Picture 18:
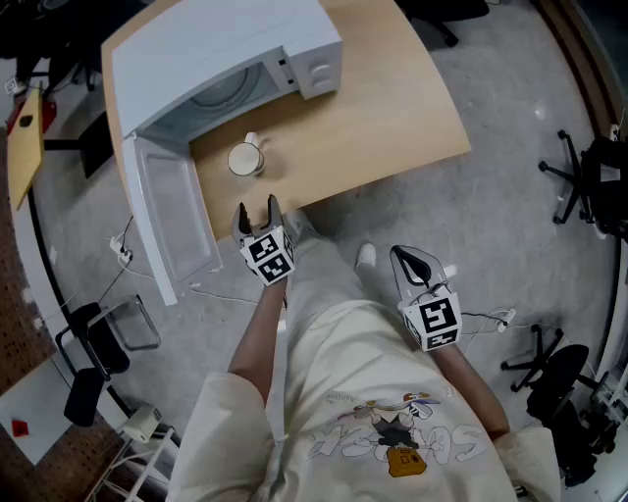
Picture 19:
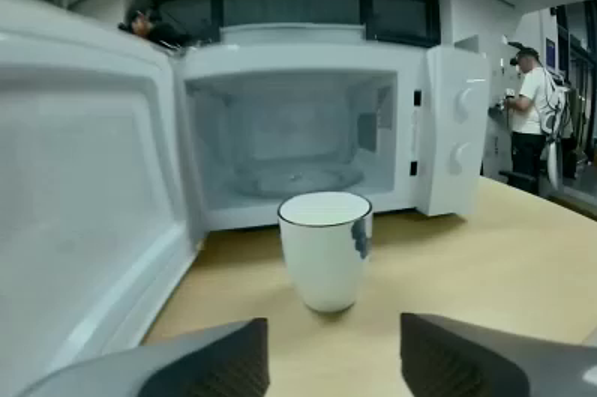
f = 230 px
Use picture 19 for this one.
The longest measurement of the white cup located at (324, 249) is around 12 centimeters.
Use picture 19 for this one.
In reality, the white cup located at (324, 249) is 7 centimeters wide.
